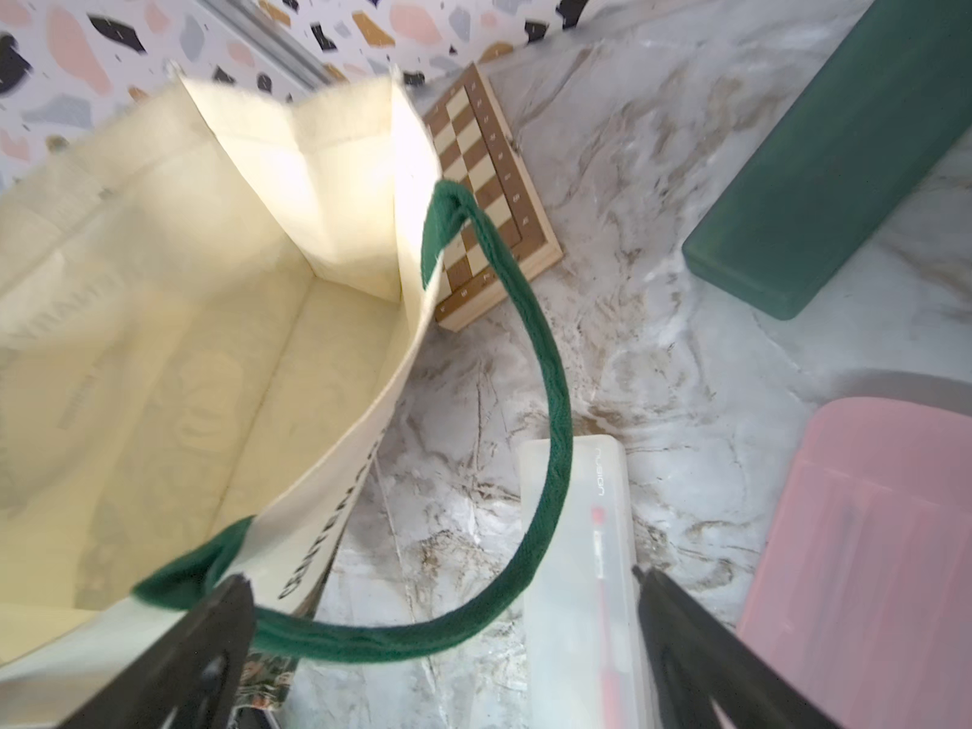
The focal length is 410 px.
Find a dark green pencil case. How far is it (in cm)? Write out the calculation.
Pixel: (850, 159)
Endpoints: (808, 85), (917, 185)
Size in the image = √((917 − 808)² + (185 − 85)²) = 148 px
Real size ≈ 7.5 cm
Distance from the camera = focal length × real size ÷ size in the image = 410 × 7.5 ÷ 148 = 20.8 cm
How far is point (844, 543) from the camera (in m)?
0.198
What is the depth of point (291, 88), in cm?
59.0
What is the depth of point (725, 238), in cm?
23.9
